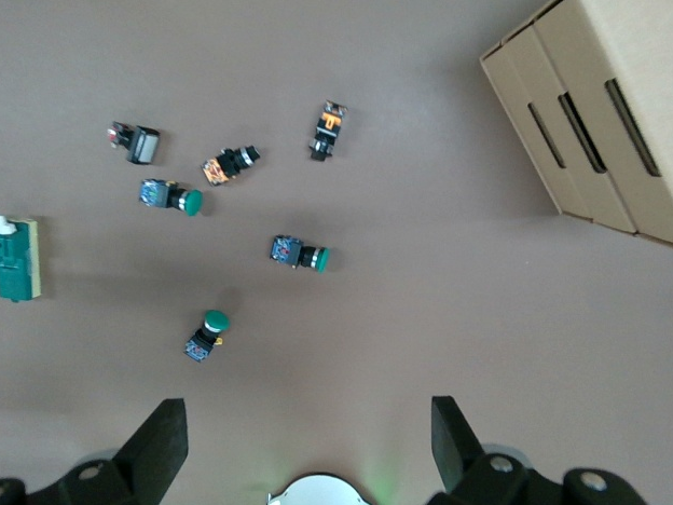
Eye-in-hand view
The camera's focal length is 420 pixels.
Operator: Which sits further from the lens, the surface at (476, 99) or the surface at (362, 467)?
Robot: Ranking the surface at (362, 467) and the surface at (476, 99) by depth, the farther comes out as the surface at (362, 467).
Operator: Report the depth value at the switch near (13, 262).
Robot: From the viewpoint of this photo, the switch near (13, 262) is 23.8 in away.
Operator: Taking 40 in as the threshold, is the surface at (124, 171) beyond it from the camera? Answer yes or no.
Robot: no
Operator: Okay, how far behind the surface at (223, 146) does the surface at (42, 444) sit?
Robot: Depth-wise, the surface at (42, 444) exceeds the surface at (223, 146) by 5.4 in.
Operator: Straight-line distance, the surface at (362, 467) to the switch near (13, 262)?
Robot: In the real scene, the surface at (362, 467) and the switch near (13, 262) are separated by 24.9 in, point to point.
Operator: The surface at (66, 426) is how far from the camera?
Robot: Seen from the camera, the surface at (66, 426) lies at a depth of 28.1 in.
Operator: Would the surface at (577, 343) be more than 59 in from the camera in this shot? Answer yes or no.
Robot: no
